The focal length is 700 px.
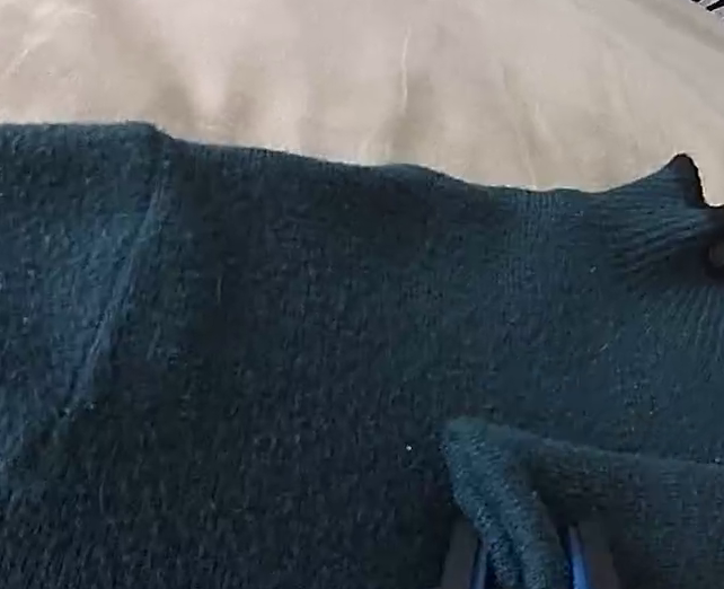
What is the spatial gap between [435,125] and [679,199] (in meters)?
0.08

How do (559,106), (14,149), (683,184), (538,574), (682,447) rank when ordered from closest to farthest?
1. (538,574)
2. (14,149)
3. (682,447)
4. (683,184)
5. (559,106)

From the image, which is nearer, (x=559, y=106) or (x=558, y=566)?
(x=558, y=566)

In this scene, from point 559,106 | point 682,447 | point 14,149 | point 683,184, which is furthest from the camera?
point 559,106

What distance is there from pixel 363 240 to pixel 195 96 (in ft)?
0.23

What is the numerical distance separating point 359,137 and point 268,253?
0.228ft

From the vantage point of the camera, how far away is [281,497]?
0.10 meters

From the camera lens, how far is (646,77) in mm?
300

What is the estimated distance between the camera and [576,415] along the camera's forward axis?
0.453 feet

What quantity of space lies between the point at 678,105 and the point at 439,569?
266 millimetres

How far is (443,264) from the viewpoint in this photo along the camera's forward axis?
15.0cm

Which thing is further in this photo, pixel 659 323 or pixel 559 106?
pixel 559 106

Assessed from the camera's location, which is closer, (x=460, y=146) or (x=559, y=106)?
(x=460, y=146)

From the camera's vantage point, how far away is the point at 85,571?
0.08 m

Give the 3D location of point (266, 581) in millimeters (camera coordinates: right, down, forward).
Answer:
(-15, 41, 94)

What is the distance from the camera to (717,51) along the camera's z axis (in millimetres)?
406

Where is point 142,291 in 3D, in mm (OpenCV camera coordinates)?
(-37, -1, 111)

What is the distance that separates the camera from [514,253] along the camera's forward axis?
0.530ft

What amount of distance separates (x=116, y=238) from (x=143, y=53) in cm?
8.9

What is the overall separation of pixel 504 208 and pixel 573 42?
0.17 m

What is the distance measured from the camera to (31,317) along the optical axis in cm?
10.2

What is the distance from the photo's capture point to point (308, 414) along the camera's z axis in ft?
0.37

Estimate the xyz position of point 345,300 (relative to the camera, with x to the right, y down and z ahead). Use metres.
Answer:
(-0.003, 0.001, 0.132)
